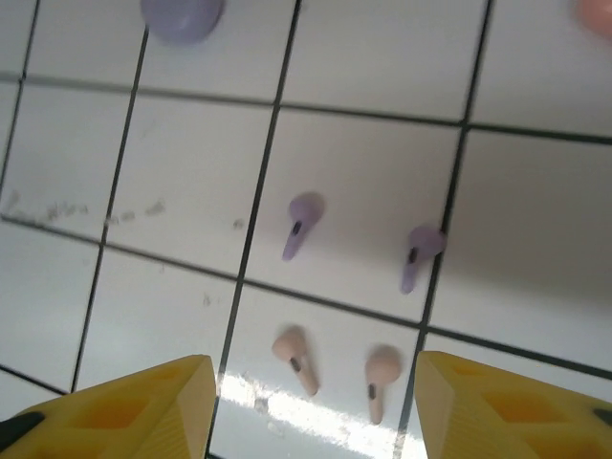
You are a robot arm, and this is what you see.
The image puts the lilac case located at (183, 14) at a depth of 8.3 inches.
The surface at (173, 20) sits 8.4 inches from the camera.
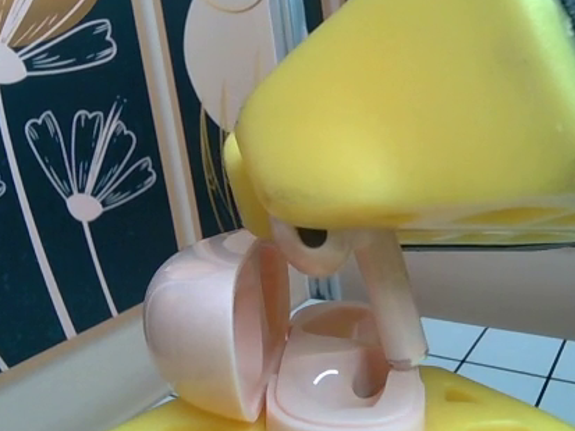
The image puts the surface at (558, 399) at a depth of 21.9 inches.
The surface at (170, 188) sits 28.5 inches from the camera.
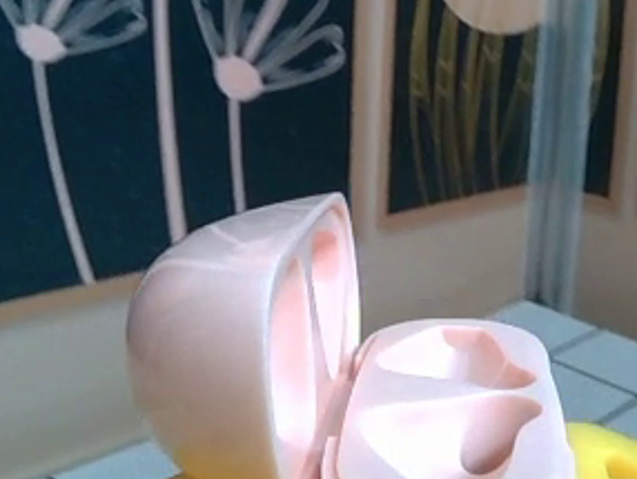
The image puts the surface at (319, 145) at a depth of 28.7 inches.
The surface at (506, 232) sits 36.3 inches from the camera.
